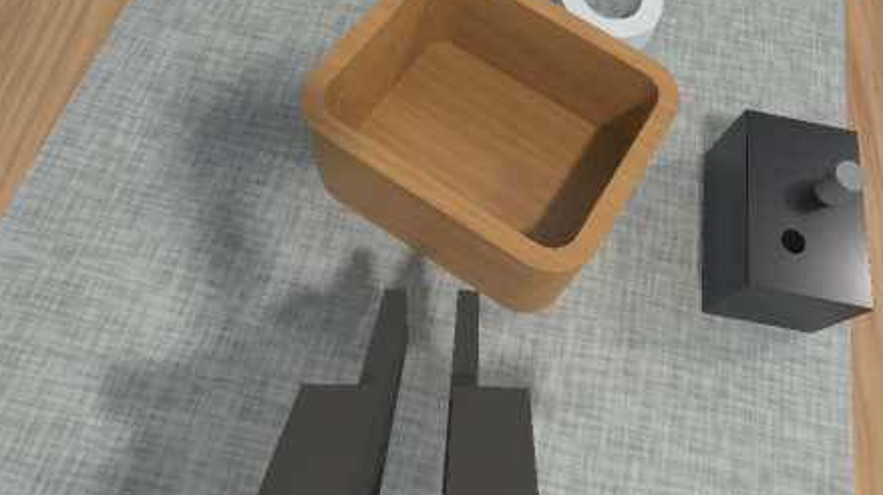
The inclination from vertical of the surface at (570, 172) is 90°.
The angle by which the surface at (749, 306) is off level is 90°.
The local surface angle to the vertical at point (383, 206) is 0°.
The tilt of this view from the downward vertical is 20°.
